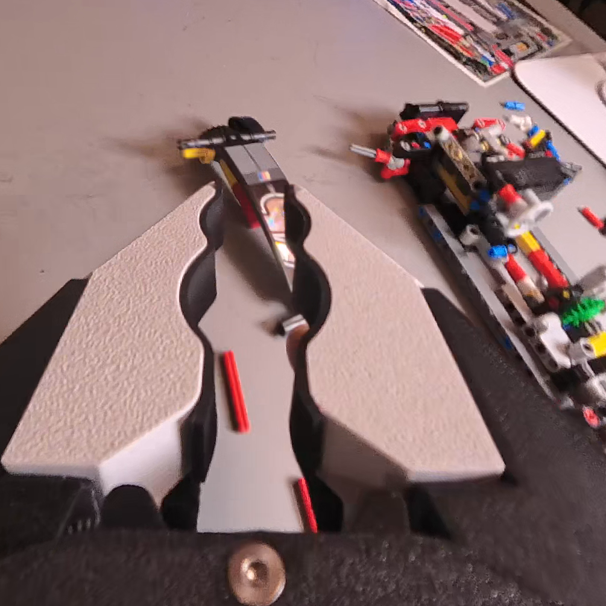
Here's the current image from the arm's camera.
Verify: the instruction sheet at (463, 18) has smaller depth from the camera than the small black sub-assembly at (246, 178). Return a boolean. false
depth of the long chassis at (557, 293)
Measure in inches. The camera is 9.7 inches from the long chassis at (557, 293).
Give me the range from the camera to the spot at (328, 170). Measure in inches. About 10.9 inches.
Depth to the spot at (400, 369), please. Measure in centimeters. About 8.1 centimeters from the camera.
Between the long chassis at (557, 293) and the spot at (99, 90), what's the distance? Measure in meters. Roughly 0.259 meters.
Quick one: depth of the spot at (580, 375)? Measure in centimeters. I'd estimate 23.0 centimeters.
